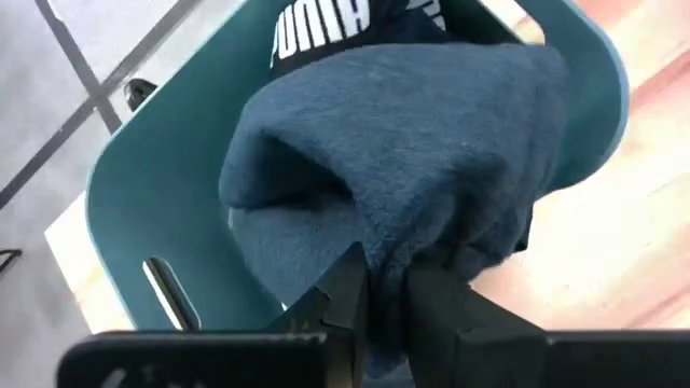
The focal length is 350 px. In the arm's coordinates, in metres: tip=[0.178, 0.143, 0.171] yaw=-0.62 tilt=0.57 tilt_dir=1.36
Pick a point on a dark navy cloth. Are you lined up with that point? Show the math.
Dark navy cloth: pixel (410, 151)
Where the gripper would land: (416, 257)
Offset right in the image ≈ 0.012 m
Offset up in the image ≈ 0.030 m
Image right, in the arm's axes = (cos(yaw), sin(yaw)) = (cos(-0.62), sin(-0.62)) = (0.814, -0.581)
Image up, in the arm's axes = (-sin(yaw), cos(yaw)) = (0.581, 0.814)
Move = offset right · image right + offset up · image up = 0.012 · (0.814, -0.581) + 0.030 · (0.581, 0.814) = (0.027, 0.017) m
Target = tip + move = (0.178, 0.143) + (0.027, 0.017) = (0.205, 0.160) m
Length of the move = √(0.027² + 0.017²) = 0.032 m
Lined up (within 0.02 m)? 0.032 ≥ 0.02, so no
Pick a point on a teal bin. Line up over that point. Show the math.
Teal bin: pixel (141, 184)
Where the gripper would land: (416, 257)
Offset right in the image ≈ -0.179 m
Offset up in the image ≈ 0.051 m
Image right, in the arm's axes = (cos(yaw), sin(yaw)) = (cos(-0.62), sin(-0.62)) = (0.814, -0.581)
Image up, in the arm's axes = (-sin(yaw), cos(yaw)) = (0.581, 0.814)
Move = offset right · image right + offset up · image up = -0.179 · (0.814, -0.581) + 0.051 · (0.581, 0.814) = (-0.116, 0.146) m
Target = tip + move = (0.178, 0.143) + (-0.116, 0.146) = (0.062, 0.289) m
Length of the move = √((-0.116)² + 0.146²) = 0.186 m
Lined up to begin with (within 0.02 m)? 0.186 ≥ 0.02, so no
